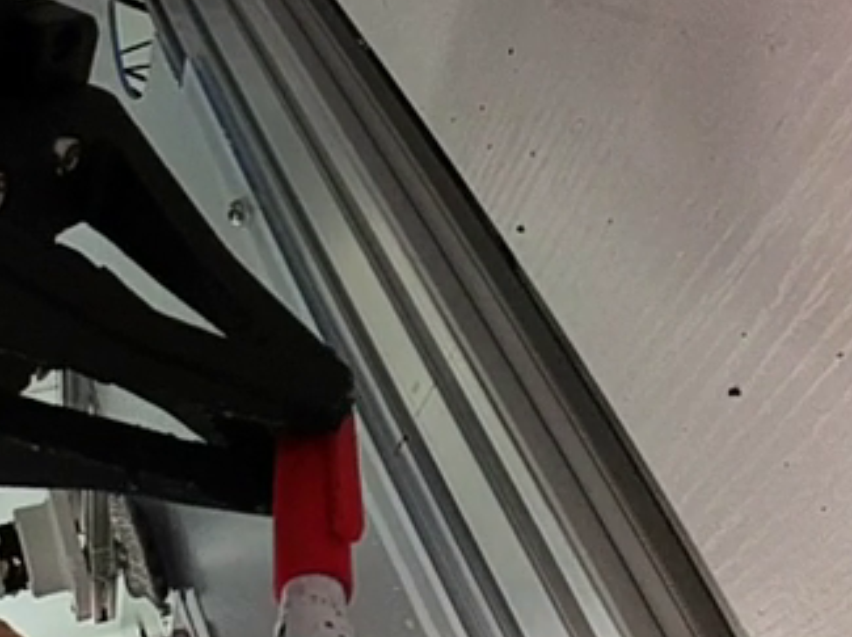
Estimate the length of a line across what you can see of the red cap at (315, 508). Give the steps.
Real span ≈ 1.3 cm
Edges: (273, 510), (362, 506)
Span in the image = sqrt((362 - 273)^2 + (510 - 506)^2) = 89 px
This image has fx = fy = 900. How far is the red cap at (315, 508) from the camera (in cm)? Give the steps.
Depth = focal length * real span / span in the image = 900 * 1.3 / 89 = 13.1 cm
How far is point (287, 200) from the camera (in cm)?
32.1
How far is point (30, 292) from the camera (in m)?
0.12
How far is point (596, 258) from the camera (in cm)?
19.7
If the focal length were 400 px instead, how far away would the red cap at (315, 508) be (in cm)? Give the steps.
Depth = focal length * real span / span in the image = 400 * 1.3 / 89 = 5.8 cm
